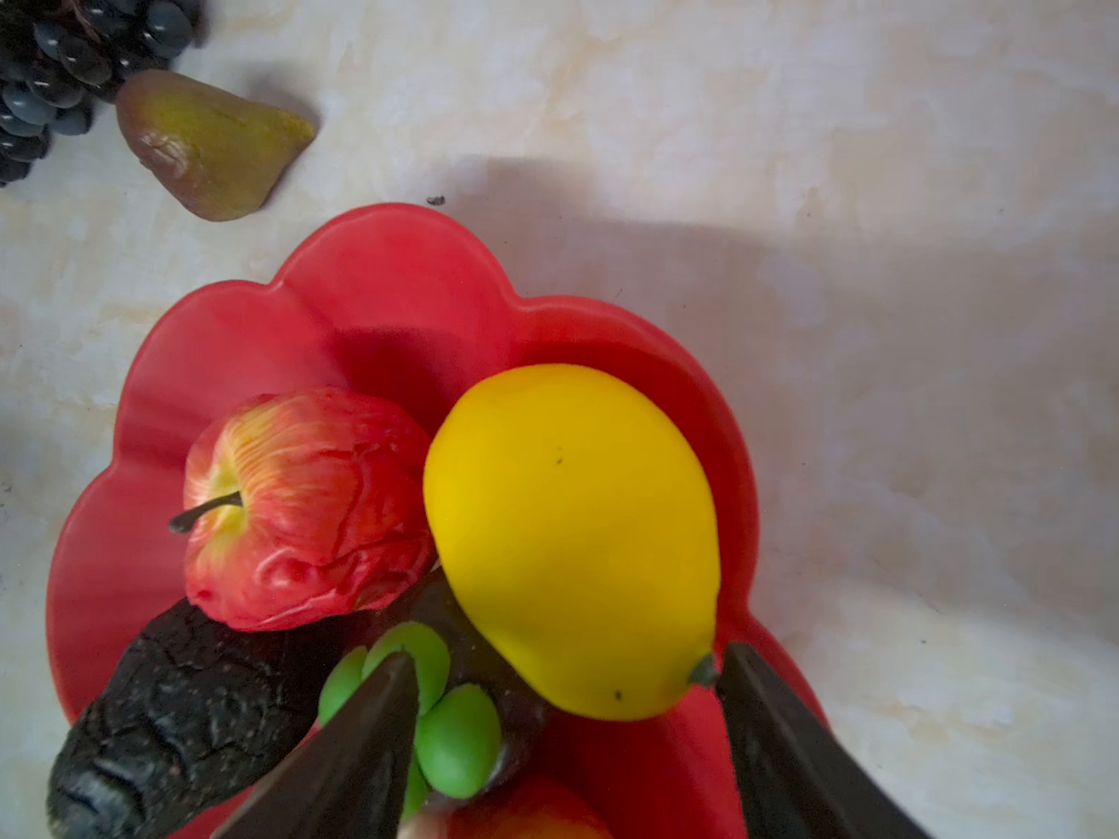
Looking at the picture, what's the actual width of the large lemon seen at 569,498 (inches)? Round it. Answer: 2 in
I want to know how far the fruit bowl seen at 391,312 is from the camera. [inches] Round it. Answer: 6 in
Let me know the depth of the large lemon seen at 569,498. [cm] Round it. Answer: 9 cm
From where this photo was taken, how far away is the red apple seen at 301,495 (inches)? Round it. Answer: 5 in
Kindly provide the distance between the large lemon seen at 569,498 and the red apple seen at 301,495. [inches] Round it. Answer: 3 in
